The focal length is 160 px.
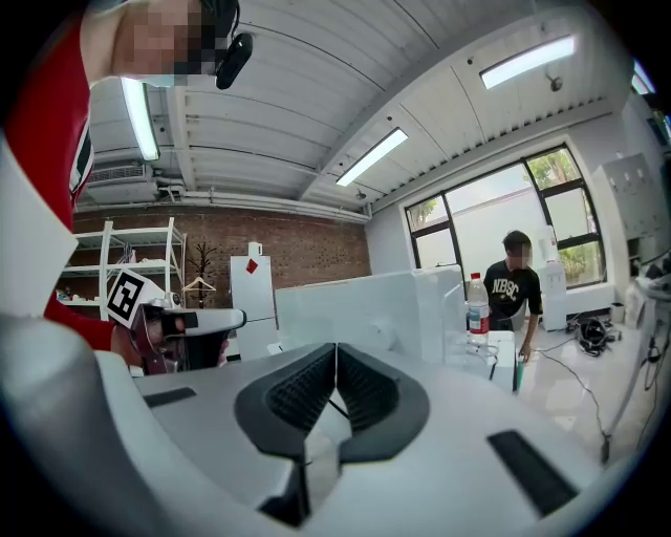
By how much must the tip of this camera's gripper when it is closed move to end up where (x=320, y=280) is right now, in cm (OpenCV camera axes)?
(-33.4, 23.8, 299.2)

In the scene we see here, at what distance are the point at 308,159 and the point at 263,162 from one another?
0.654m

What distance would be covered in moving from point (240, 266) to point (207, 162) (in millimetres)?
1598

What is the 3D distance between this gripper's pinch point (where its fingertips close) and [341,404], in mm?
274

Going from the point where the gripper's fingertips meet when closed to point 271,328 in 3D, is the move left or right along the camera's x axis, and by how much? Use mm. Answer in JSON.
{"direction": "left", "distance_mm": 853}

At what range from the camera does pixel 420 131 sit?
5.272ft

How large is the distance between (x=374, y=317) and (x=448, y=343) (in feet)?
0.442

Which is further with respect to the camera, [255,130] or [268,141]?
[268,141]

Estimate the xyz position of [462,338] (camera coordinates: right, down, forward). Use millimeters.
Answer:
(269, 156, 270)

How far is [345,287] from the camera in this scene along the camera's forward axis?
0.224 metres

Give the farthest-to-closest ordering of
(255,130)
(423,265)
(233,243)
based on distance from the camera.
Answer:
(423,265)
(233,243)
(255,130)

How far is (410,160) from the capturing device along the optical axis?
7.293 ft

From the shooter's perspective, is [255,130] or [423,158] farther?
[423,158]

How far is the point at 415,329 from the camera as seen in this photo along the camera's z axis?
0.469ft

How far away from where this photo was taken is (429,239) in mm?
2938

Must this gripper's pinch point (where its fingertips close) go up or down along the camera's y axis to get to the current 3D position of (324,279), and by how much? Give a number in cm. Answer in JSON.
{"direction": "down", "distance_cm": 22.1}

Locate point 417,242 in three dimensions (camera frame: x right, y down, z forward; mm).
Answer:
(1708, -491, 3148)

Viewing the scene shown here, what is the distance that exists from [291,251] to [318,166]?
1529 millimetres

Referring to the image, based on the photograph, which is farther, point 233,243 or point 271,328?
point 233,243

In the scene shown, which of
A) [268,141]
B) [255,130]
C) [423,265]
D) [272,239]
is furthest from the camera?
[423,265]

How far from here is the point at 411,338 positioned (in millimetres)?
145

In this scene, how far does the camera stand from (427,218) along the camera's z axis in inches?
116.38

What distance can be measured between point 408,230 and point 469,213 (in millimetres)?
1257

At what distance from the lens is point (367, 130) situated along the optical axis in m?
1.445

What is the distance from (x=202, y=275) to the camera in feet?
5.571

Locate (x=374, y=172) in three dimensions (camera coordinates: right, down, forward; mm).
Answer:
(651, -1634, 2503)

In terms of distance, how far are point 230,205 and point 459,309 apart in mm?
2908
